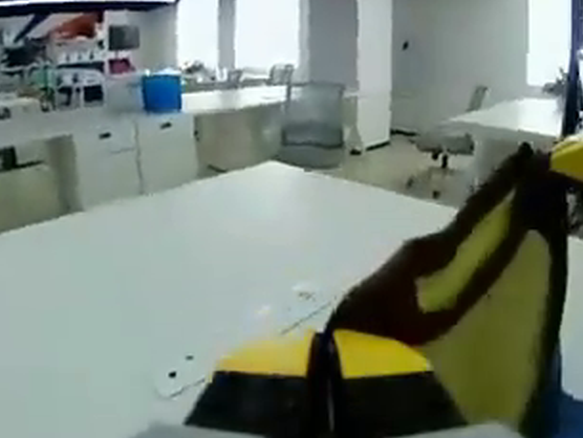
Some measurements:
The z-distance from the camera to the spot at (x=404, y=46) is 4.8 meters.
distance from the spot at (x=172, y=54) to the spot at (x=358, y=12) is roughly 3.7 meters
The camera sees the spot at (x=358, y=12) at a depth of 3.9 meters.
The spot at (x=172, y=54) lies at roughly 6.3 meters from the camera.
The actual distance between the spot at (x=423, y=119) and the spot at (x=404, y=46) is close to 1.0 meters.
